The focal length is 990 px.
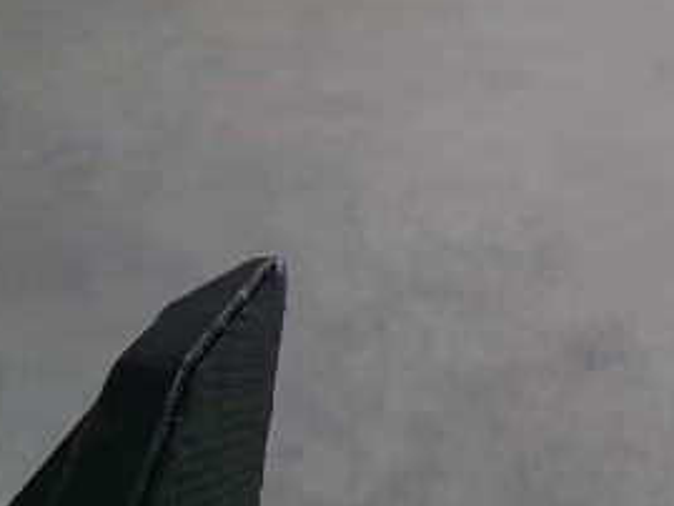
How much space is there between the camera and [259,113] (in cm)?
22.0

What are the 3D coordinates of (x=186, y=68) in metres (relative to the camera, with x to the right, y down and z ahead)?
(-0.034, -0.042, 0.230)

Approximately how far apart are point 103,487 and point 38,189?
15.4 centimetres

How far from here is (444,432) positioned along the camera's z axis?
0.578 ft

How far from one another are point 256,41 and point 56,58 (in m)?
0.047

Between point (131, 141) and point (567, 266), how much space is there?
3.86 inches

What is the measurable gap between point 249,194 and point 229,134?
17 mm

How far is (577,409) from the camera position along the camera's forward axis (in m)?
0.173

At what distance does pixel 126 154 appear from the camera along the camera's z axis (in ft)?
0.721

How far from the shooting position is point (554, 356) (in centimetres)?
17.9

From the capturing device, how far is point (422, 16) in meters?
0.228

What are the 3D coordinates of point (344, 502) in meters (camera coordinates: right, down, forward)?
(0.002, 0.042, 0.175)

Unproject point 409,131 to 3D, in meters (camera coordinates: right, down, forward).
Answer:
(0.016, -0.026, 0.211)

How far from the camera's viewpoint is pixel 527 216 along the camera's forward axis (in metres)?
0.195

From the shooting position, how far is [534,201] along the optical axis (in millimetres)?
196

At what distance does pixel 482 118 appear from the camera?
210mm
